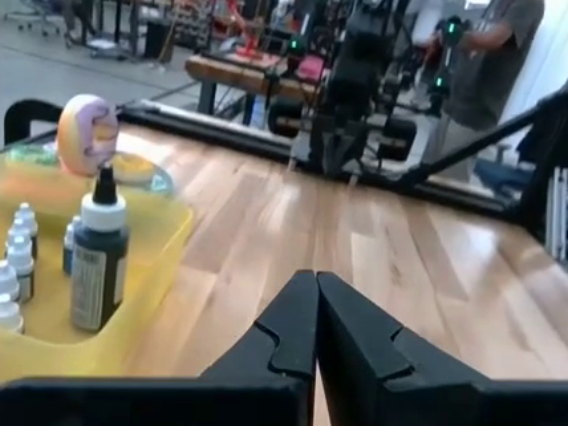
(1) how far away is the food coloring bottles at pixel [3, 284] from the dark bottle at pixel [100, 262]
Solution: 6.2 centimetres
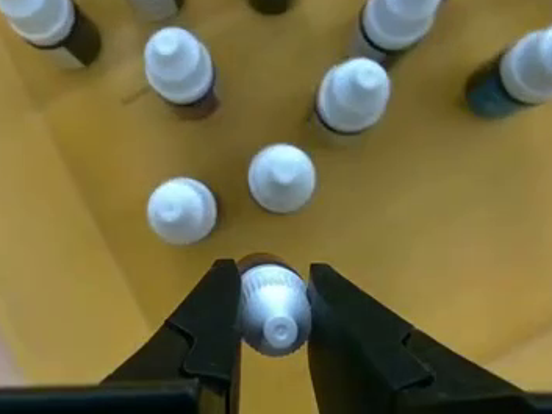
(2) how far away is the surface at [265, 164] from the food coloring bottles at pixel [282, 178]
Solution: 0.6 centimetres
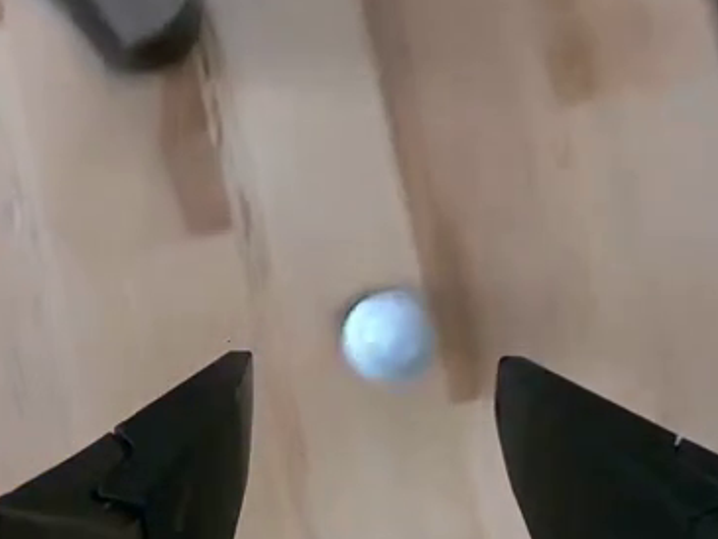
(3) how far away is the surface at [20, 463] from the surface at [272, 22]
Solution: 12.6 centimetres
